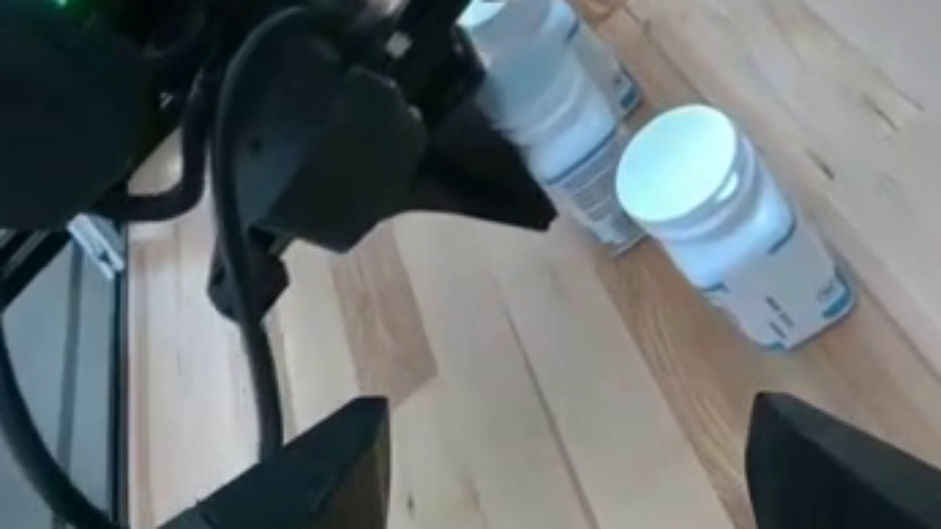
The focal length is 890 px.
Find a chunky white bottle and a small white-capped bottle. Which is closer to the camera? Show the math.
Chunky white bottle: pixel (702, 194), depth ≈ 24.5 cm
Small white-capped bottle: pixel (525, 28), depth ≈ 32.0 cm
Comparison: 24.5 < 32.0
Closer: chunky white bottle
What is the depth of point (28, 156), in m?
0.210
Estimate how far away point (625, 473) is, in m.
0.322
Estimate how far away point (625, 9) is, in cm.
43.8
